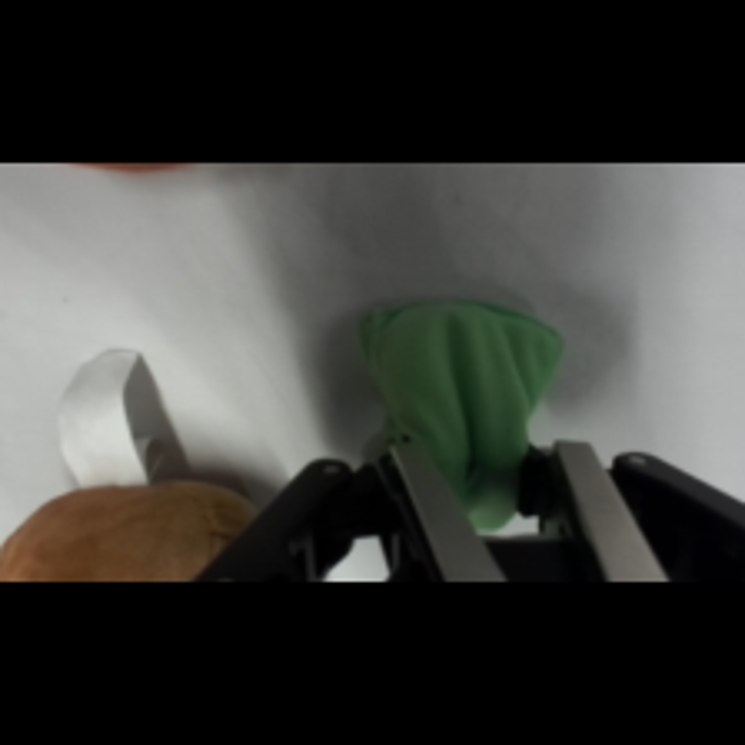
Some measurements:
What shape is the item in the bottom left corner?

rounded, dome-like

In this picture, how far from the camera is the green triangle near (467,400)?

About 5.0 inches

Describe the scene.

A two-fingered gripper holds a soft green fabric item over a pale surface. A brown rounded object with a white curved strip beside it sits at the lower left. A sliver of something orange shows at the top edge, and black bars fill the top and bottom of the image.

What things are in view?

green fabric item, brown rounded object with white strip, gripper, sliver of orange object

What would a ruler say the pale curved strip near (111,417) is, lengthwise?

About 1.9 inches

